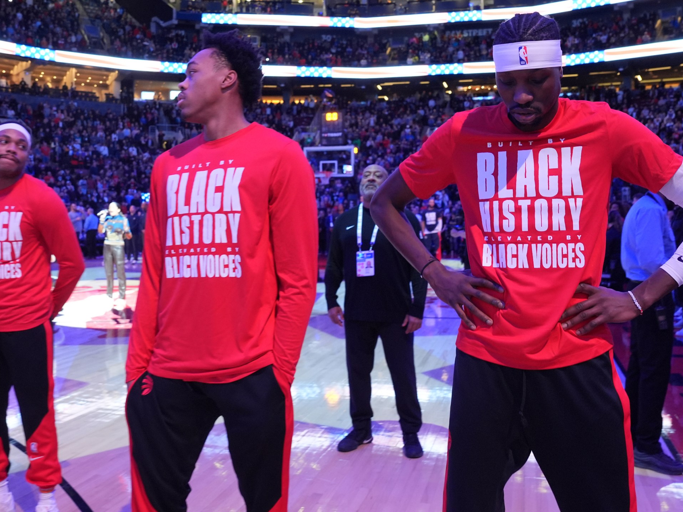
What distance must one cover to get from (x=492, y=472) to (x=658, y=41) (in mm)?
32969

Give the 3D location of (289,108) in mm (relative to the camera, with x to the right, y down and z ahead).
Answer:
(-2922, -8313, 33985)

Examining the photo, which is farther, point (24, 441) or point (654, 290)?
point (24, 441)

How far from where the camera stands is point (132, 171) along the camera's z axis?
82.6 feet

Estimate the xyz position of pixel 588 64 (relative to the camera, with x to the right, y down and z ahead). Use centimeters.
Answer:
(1271, -986, 3125)

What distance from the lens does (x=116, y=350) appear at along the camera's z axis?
668cm

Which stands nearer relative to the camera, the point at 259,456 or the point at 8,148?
the point at 259,456

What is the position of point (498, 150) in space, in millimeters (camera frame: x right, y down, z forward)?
(467, -315, 1806)

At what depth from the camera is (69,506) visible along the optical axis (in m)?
3.10

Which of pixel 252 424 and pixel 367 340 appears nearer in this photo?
pixel 252 424

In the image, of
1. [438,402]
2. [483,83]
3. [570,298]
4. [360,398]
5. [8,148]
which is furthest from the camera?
[483,83]

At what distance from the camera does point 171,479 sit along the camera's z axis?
1.86m

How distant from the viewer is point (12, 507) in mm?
3060

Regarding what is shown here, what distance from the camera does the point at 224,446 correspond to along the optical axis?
12.8 feet

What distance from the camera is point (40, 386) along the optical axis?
10.0 feet

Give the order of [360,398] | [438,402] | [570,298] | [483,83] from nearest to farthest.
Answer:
[570,298], [360,398], [438,402], [483,83]

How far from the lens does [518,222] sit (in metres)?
1.77

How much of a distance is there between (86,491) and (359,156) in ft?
83.5

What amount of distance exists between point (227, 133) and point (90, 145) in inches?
1046

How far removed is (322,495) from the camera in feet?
10.6

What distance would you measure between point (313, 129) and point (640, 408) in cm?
2592

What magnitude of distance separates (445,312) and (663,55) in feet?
88.5

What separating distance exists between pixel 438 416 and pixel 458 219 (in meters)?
12.7
